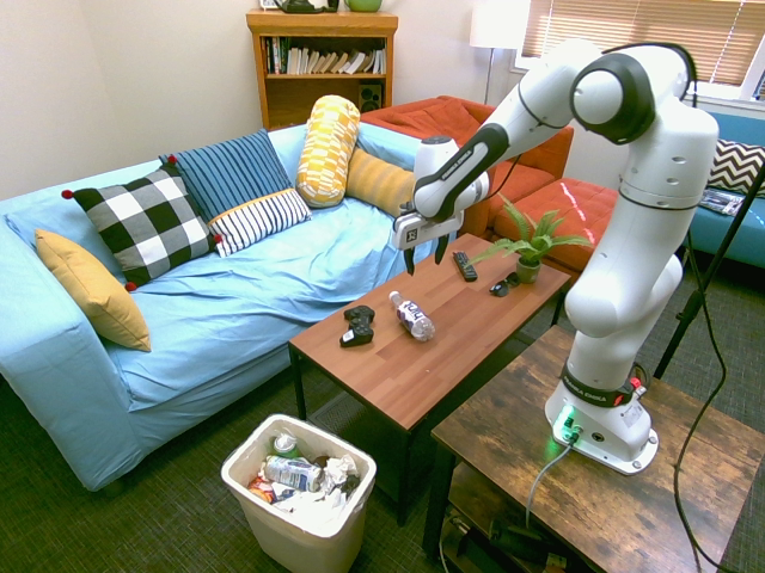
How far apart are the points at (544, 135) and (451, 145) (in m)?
0.244
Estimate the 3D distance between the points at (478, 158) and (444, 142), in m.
0.183
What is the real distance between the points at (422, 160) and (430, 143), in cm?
3.9
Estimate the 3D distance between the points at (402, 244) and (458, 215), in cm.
17.0
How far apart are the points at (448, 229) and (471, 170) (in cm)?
33.5
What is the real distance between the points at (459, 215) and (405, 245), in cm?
16.4
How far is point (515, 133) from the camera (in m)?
0.806
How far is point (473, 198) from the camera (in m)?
0.992
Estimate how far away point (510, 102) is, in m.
0.801
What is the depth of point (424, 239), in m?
1.157
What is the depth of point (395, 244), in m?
1.130
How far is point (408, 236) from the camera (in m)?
1.120
